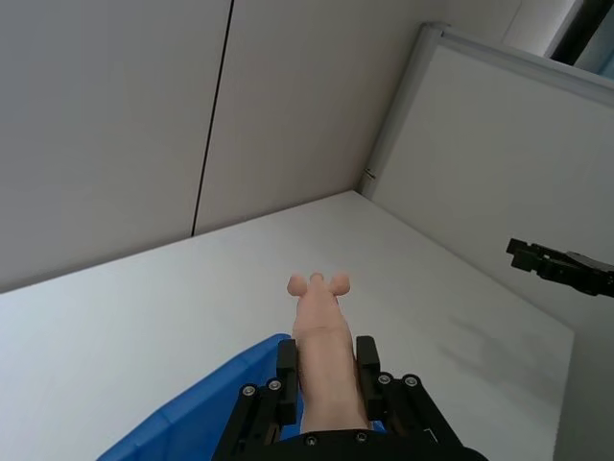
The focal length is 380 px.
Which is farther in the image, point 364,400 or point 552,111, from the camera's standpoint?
point 552,111

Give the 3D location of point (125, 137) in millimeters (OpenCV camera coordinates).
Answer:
(-192, -91, 392)

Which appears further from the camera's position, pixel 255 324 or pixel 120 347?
pixel 255 324

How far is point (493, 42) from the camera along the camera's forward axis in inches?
24.79

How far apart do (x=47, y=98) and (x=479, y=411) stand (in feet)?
1.765

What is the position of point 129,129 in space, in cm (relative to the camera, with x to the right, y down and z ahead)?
(-18.6, -10.0, 39.2)

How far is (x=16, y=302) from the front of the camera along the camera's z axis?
0.371 m

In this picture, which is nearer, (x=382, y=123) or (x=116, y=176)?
(x=116, y=176)

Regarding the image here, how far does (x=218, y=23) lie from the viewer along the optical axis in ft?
1.318

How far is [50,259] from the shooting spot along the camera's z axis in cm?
40.2

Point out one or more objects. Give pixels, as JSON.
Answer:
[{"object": "doll", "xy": [319, 327]}]

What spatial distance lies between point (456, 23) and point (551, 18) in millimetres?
665

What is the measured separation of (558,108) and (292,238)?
0.469m

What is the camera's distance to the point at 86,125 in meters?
0.356

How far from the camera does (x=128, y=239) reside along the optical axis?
467 millimetres

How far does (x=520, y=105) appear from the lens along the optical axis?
62.3cm

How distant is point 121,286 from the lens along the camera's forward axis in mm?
427

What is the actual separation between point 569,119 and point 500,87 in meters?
0.119
